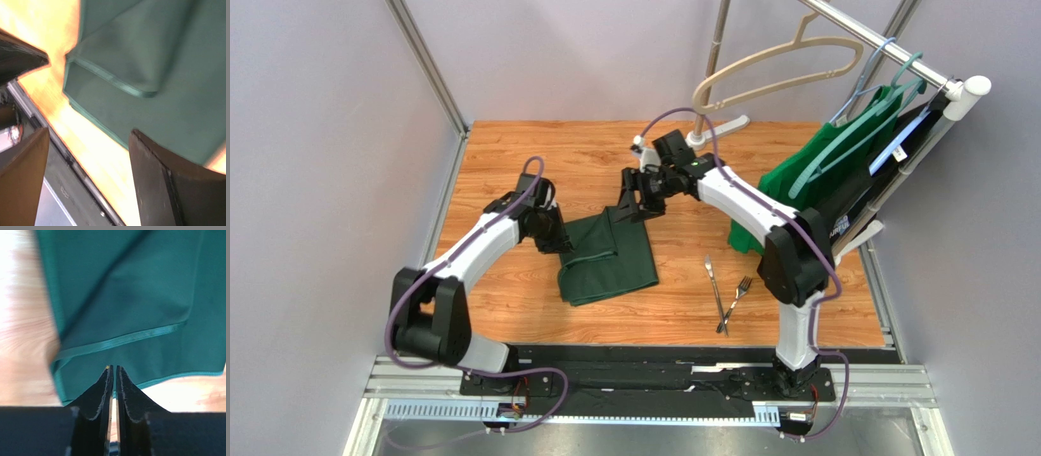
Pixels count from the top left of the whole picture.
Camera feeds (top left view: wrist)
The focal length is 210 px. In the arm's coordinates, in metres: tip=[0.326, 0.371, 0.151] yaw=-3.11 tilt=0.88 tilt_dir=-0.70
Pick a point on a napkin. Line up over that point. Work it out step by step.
Napkin: pixel (197, 63)
Going straight down, the gripper lands at: (168, 91)
Offset right in the image ≈ 0.026 m
Offset up in the image ≈ 0.034 m
Image right, in the arm's axes = (cos(yaw), sin(yaw)) = (cos(-3.11), sin(-3.11)) = (-1.000, -0.032)
Image up, in the arm's axes = (-sin(yaw), cos(yaw)) = (0.032, -1.000)
Move = offset right · image right + offset up · image up = 0.026 · (-1.000, -0.032) + 0.034 · (0.032, -1.000) = (-0.025, -0.035) m
New position = tip + move = (0.326, 0.371) + (-0.025, -0.035) = (0.301, 0.336) m
Length of the move = √((-0.025)² + (-0.035)²) = 0.043 m
Lined up already (within 0.02 m)? 0.043 ≥ 0.02, so no
